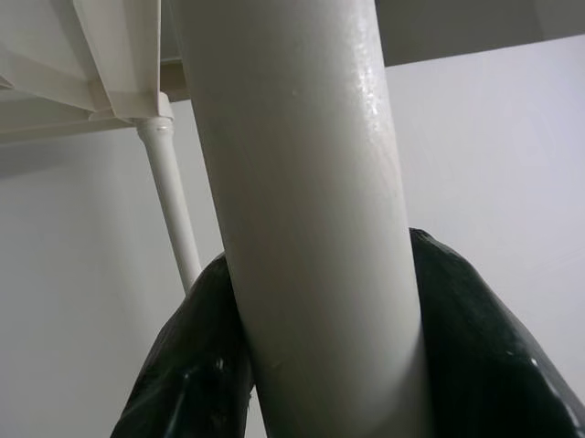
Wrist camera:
Query: Give the depth of the spot at pixel 384,87 relative to the camera. Use a full sentence.
Result: The depth at the spot at pixel 384,87 is 2.5 in.
Query: Tell me if the spot at pixel 357,252 is nearer to the camera than 1 in. (Y/N)
Result: N.
Query: Would you say the spot at pixel 491,297 sits under 1 in away from the camera? (Y/N)
Result: N.
Query: In this picture, how far from the camera is the spot at pixel 403,257? Use a full sentence.
Result: Looking through the camera, the spot at pixel 403,257 is about 2.5 in away.
Query: How far do you reckon the spot at pixel 357,252 is from the spot at pixel 225,166? Use a full sentence.
Result: The Euclidean distance from the spot at pixel 357,252 to the spot at pixel 225,166 measures 1.0 in.
